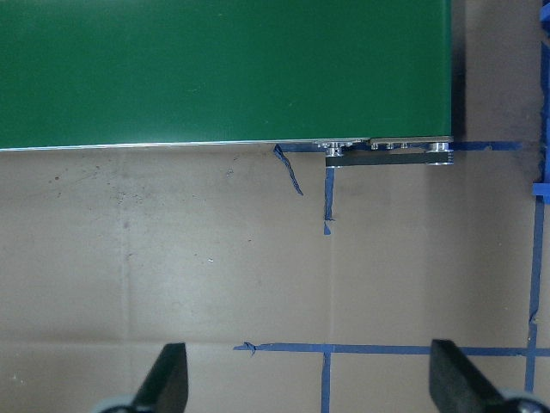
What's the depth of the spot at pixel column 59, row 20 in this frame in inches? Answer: 15.9 inches
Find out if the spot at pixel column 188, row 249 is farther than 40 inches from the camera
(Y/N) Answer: N
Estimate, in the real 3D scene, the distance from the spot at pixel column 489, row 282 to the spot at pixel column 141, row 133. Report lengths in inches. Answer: 16.5 inches
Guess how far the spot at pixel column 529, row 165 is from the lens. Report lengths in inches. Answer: 17.7 inches
